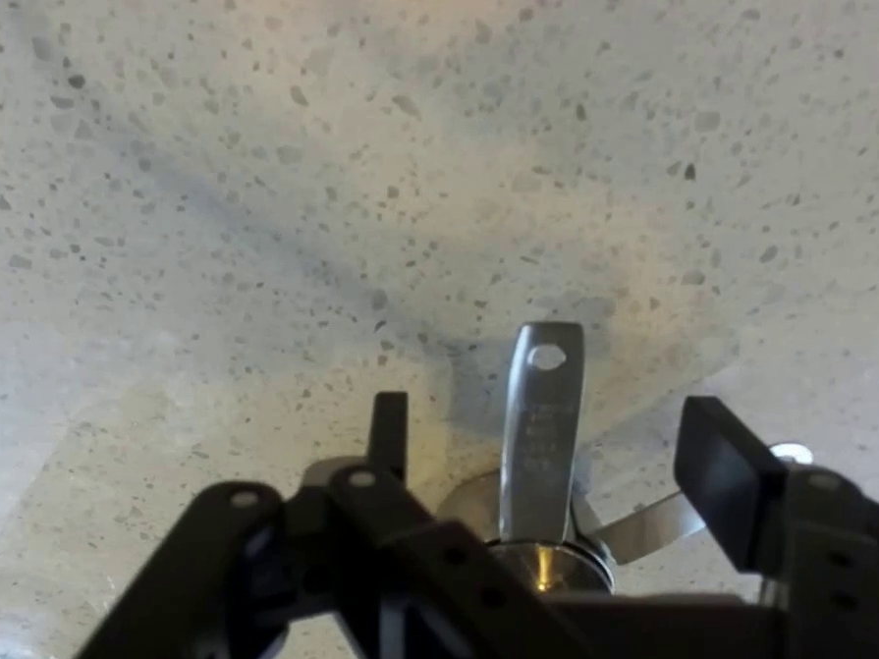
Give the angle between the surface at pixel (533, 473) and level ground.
13°
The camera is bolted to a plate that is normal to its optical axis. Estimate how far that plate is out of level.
33°
